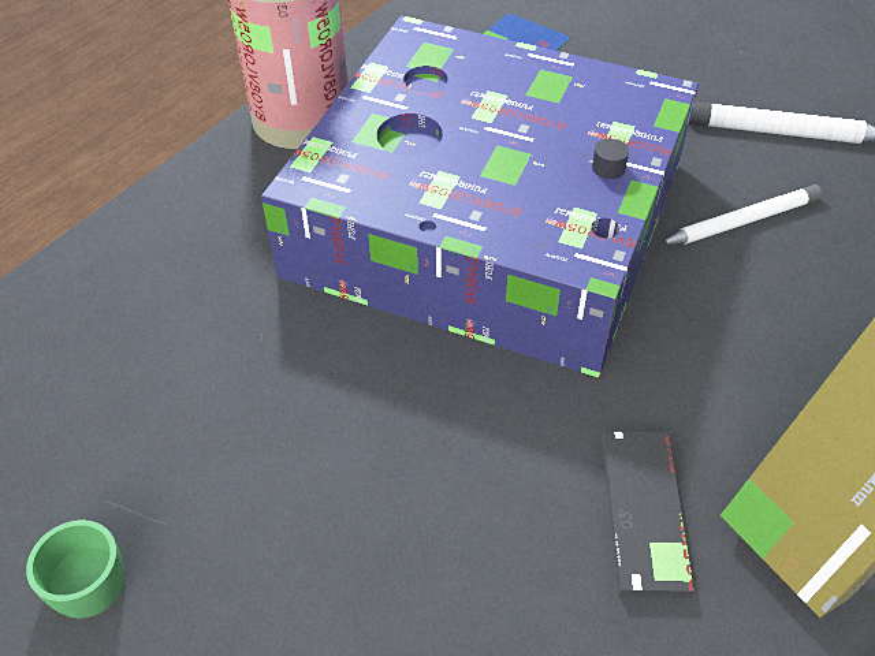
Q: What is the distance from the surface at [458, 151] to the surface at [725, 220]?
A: 16.5 centimetres.
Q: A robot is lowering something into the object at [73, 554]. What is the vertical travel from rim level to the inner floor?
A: 1.8 centimetres.
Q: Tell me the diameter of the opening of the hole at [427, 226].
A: 0.9 centimetres.
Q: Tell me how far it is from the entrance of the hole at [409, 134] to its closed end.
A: 0.9 centimetres.
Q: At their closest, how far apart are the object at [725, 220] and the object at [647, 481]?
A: 13.1 centimetres.
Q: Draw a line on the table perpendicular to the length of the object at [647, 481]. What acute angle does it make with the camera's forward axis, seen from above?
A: 89°.
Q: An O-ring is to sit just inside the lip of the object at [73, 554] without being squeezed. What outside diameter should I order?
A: 3.2 centimetres.
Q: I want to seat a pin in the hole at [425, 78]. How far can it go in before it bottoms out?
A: 0.6 centimetres.
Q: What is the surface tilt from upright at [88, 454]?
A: 90°.
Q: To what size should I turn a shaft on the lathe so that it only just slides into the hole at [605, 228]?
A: 1.4 centimetres.
